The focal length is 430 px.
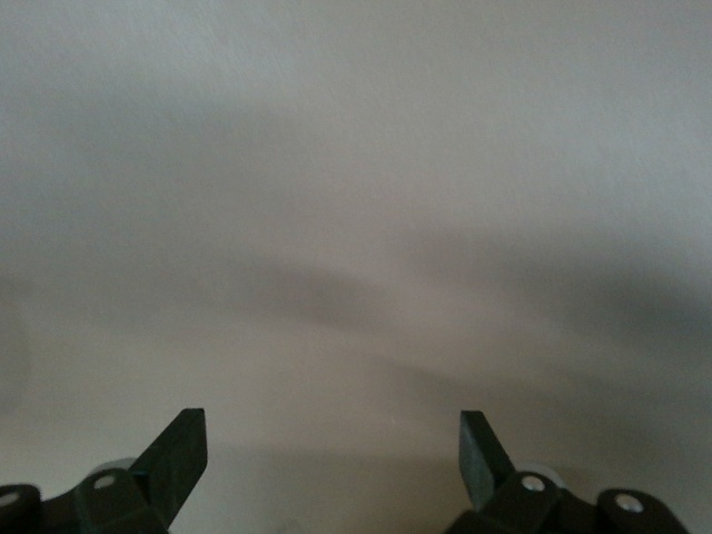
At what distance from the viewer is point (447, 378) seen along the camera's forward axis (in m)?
0.263

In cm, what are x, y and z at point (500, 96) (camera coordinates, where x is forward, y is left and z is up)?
(21.6, -7.1, 8.9)

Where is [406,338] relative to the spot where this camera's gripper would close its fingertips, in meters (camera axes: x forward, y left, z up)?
(0.094, -0.038, 0.022)

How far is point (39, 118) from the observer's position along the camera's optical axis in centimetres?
24.3

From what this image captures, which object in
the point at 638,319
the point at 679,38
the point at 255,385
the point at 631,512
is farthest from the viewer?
the point at 255,385

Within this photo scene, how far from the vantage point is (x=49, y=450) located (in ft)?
1.014

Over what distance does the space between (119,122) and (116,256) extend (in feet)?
0.258

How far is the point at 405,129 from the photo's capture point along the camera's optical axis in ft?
0.739

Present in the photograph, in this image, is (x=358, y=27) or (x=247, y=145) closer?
(x=358, y=27)

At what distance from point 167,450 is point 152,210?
0.170 meters

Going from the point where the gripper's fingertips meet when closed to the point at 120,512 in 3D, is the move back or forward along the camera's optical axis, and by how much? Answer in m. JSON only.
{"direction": "back", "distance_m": 0.075}

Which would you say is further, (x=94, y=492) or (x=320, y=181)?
(x=320, y=181)

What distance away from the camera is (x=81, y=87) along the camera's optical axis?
236 mm

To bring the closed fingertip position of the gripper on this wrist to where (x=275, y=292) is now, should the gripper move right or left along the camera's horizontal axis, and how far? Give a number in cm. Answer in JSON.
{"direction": "left", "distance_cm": 4.0}

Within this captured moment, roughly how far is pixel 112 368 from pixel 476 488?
25.3 cm

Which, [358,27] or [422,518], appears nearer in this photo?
[358,27]

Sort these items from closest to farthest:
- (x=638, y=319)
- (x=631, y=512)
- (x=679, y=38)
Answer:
(x=631, y=512)
(x=679, y=38)
(x=638, y=319)

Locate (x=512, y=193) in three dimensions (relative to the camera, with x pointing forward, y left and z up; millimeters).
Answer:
(229, -81, 42)

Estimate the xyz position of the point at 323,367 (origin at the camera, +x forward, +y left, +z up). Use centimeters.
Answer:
(26.9, 2.3, -6.0)

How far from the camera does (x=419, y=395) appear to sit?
0.268m

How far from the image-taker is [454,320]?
0.252 m

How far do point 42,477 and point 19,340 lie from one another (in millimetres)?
111

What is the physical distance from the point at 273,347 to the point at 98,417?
0.141 meters

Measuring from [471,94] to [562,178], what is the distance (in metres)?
0.065

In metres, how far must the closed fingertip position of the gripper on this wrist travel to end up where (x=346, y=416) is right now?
0.117

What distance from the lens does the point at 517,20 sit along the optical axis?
0.206m

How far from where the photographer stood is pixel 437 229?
0.238m
